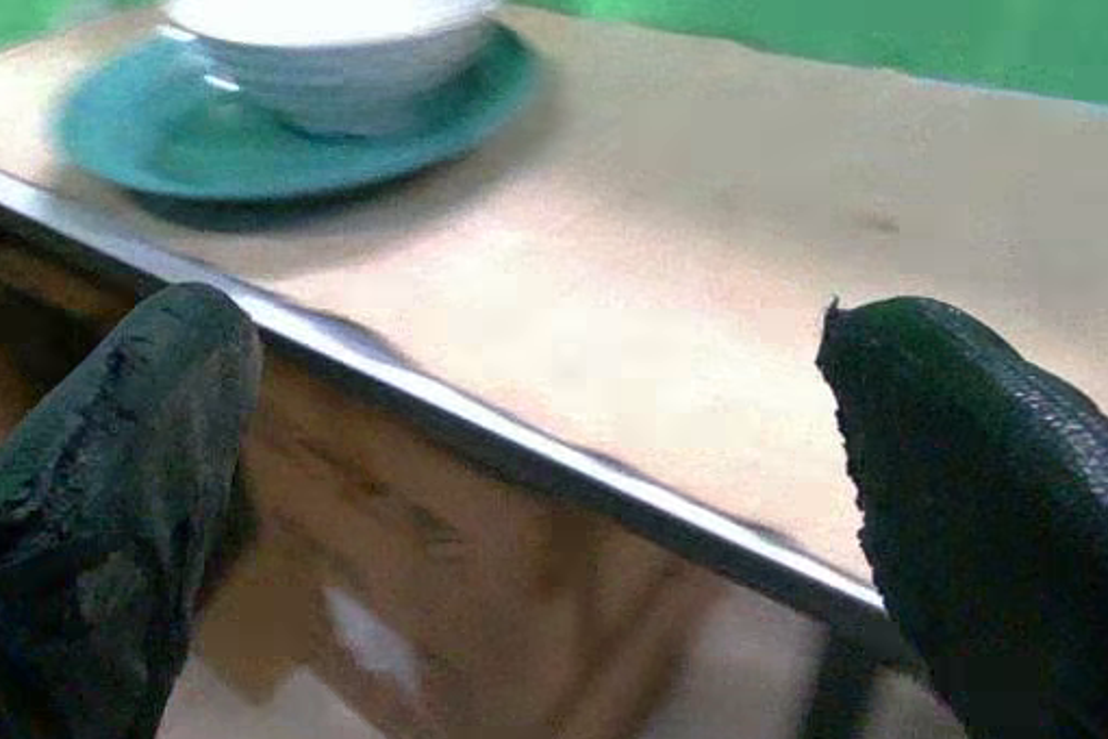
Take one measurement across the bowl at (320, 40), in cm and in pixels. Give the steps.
Real size ≈ 12.4 cm
Endpoints: (194, 40), (487, 40)
Size in pixels = 487 - 194 = 293 px
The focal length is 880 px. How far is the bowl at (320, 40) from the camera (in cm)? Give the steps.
Distance from the camera = focal length · real size / size in pixels = 880 · 12.4 / 293 = 37.2 cm
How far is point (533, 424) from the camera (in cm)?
25.3
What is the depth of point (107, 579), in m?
0.06
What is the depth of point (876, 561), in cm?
8.8
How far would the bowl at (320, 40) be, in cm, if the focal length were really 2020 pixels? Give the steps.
Distance from the camera = focal length · real size / size in pixels = 2020 · 12.4 / 293 = 85.5 cm
